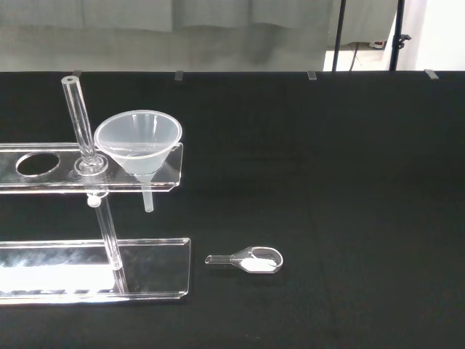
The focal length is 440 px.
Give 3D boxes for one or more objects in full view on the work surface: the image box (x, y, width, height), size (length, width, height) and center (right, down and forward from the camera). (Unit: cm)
1. clear plastic scoop: [205, 246, 78, 27], [10.5, 2.7, 2.0], [1.6, 11.9, 61.0] cm

